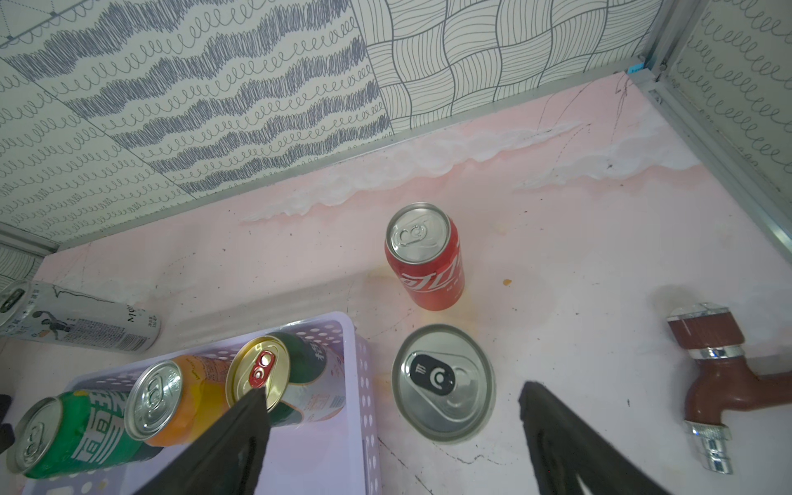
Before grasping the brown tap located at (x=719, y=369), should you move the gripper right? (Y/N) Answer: Y
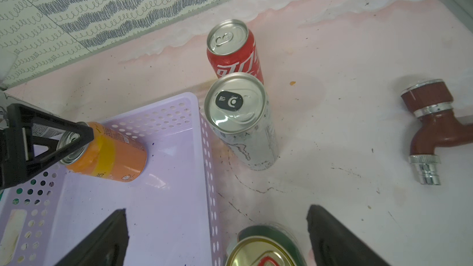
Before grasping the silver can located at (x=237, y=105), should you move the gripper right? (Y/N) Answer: Y
